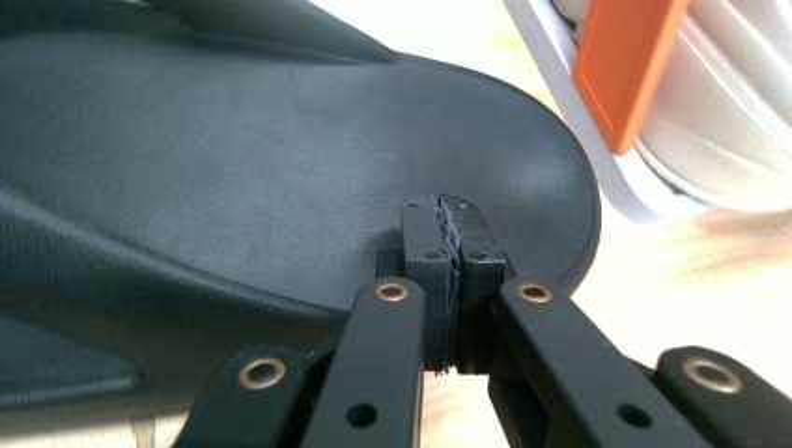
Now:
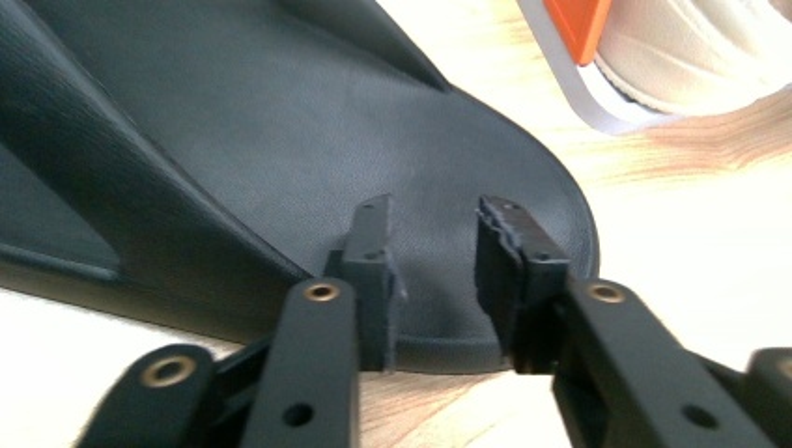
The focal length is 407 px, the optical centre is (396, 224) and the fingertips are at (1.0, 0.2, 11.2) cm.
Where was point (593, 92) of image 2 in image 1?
[632, 184]
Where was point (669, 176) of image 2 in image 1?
[722, 269]
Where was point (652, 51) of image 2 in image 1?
[705, 143]
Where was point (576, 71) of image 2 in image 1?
[613, 160]
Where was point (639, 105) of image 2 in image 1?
[690, 198]
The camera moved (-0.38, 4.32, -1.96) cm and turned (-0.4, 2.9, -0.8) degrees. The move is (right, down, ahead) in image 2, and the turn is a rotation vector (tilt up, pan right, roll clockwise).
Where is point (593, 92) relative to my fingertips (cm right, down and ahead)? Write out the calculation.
Same point in image 1: (632, 184)
Lens distortion: small
Corrected for the turn = (632, 184) rotated by (0.4, -2.9, 0.8) degrees = (606, 185)
Shift in y = 185 − 92 = 93 px
Pixels from centre = 185 − 224 = -39 px
Depth = (focal length × move down − pixels from centre × move ahead) / shift = (407 × 4.32 − (-39) × (-1.96)) / 93 = (1758.24 − 76.44) / 93 = 1681.8 / 93 = 18.1 cm
Right of the camera = (x − centre x) × depth / focal length = (593 − 396) × 18.1 / 407 = 8.8 cm
Down from the camera = (y − centre y) × depth / focal length = (92 − 224) × 18.1 / 407 = -5.9 cm
Offset = (right, down, depth) − fingertips = (8.8, -5.9, 18.1) − (1.0, 0.2, 11.2) = (7.8, -6.1, 6.9) cm
Would the fingertips close on that exact spot? no
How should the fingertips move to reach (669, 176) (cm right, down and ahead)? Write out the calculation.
Same point in image 1: (722, 269)
Lens distortion: small
Corrected for the turn = (722, 269) rotated by (0.4, -2.9, 0.8) degrees = (689, 269)
Shift in y = 269 − 176 = 93 px
Pixels from centre = 269 − 224 = 45 px
Depth = (focal length × move down − pixels from centre × move ahead) / shift = (407 × 4.32 − 45 × (-1.96)) / 93 = (1758.24 − (-88.2)) / 93 = 1846.44 / 93 = 19.9 cm
Right of the camera ≈ 13.5 cm
Down from the camera ≈ -2.4 cm
Offset = (right, down, depth) − fingertips = (13.5, -2.4, 19.9) − (1.0, 0.2, 11.2) = (12.5, -2.6, 8.7) cm
Would the fingertips close on that exact spot? no
